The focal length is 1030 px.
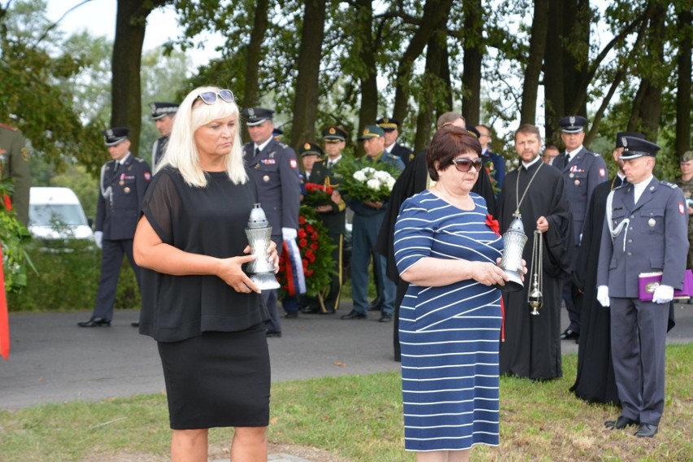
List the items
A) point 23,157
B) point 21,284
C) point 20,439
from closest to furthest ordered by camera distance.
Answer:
1. point 20,439
2. point 21,284
3. point 23,157

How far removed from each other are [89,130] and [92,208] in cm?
3324

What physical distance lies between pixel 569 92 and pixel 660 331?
16013 millimetres

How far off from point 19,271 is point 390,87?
15691 millimetres

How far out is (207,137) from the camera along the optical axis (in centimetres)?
472

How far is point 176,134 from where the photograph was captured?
15.6 ft

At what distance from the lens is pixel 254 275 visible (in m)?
4.57

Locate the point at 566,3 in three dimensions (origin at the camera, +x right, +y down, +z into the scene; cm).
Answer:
(478, -493, 2228)

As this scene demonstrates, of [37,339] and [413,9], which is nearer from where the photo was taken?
[37,339]

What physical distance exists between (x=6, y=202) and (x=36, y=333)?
3168 mm

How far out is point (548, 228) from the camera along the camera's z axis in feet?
29.6

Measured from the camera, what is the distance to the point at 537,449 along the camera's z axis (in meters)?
6.69

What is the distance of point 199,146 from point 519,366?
4.98 metres

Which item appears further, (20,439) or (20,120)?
(20,120)

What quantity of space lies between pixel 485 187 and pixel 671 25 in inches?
577

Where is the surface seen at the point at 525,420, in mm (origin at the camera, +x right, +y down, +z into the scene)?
(1285, 1367, 7391)

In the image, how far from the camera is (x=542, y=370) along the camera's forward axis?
8898mm

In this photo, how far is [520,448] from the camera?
265 inches

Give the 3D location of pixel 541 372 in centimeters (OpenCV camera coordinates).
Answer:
(169, 123, 890)

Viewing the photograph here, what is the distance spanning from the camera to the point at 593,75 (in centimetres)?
2203

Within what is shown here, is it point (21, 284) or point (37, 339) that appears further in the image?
point (37, 339)

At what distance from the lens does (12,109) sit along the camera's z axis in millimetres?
16406

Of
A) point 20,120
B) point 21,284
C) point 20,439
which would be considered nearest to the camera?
point 20,439
